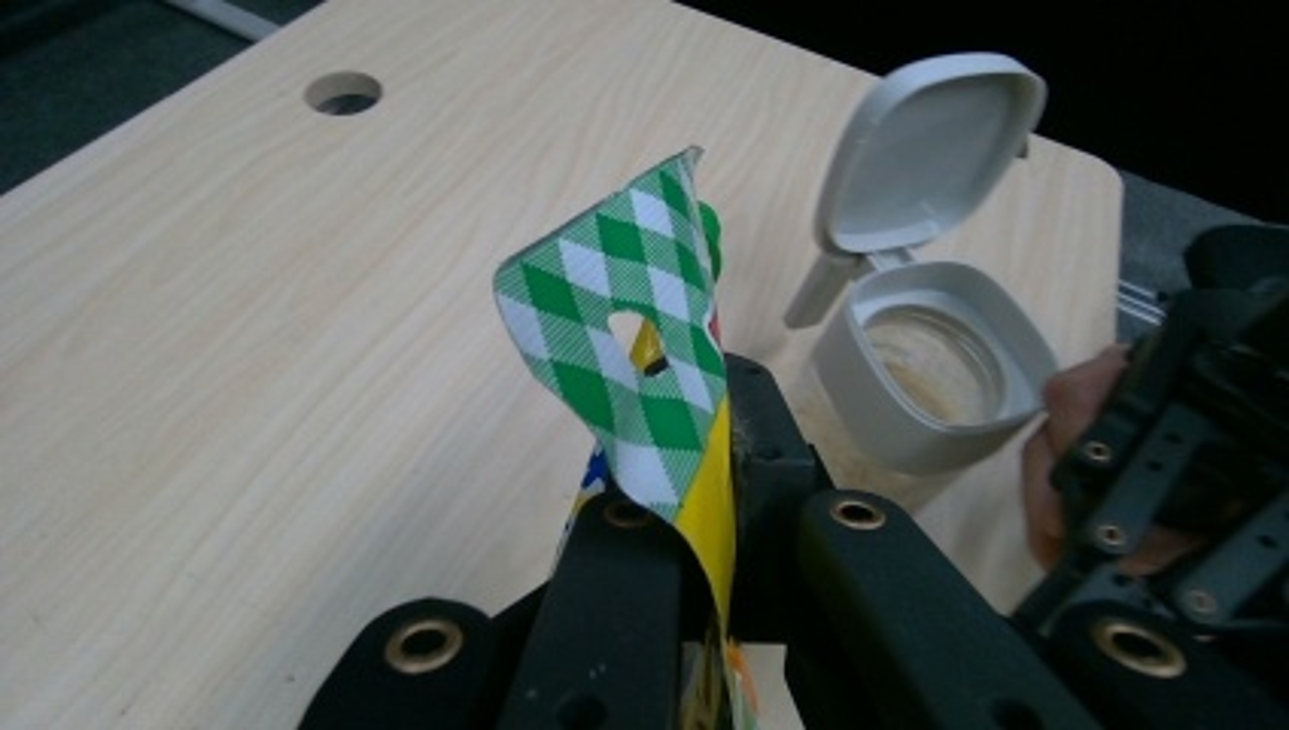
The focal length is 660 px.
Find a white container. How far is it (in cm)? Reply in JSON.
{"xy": [931, 357], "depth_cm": 28.1}
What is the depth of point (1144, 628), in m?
0.058
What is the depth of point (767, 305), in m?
0.381
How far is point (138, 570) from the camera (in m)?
0.265
